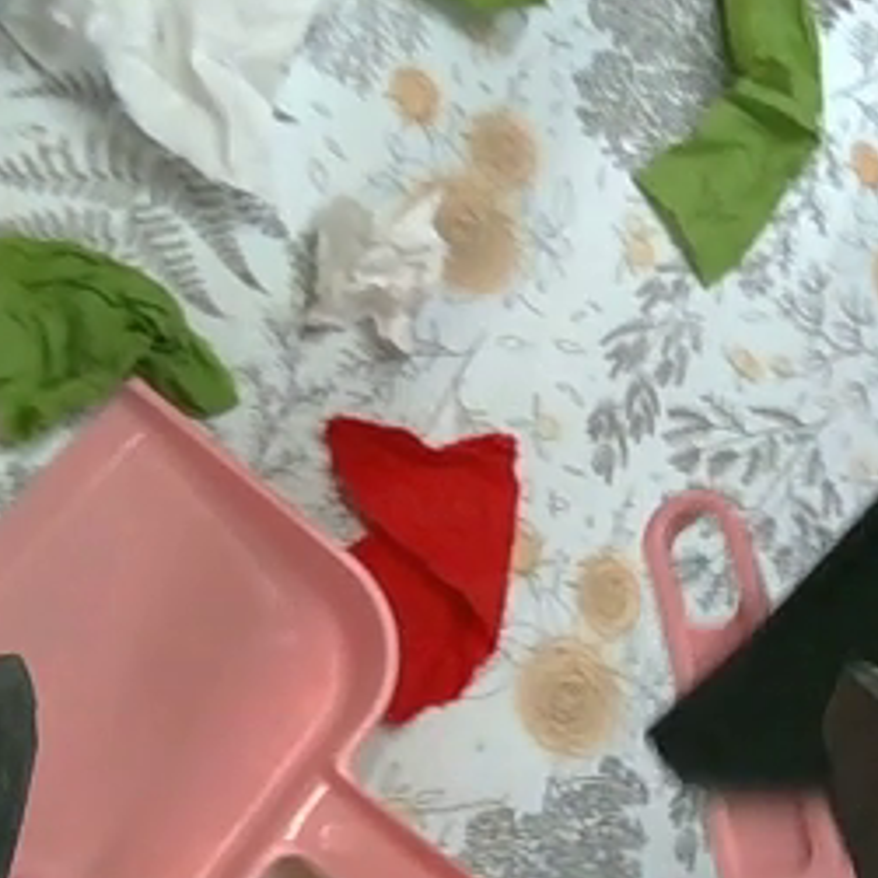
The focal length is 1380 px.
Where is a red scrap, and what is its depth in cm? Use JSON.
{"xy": [432, 554], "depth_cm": 45.4}
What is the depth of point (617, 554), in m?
0.503
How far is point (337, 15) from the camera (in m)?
0.500
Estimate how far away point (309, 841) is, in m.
0.400
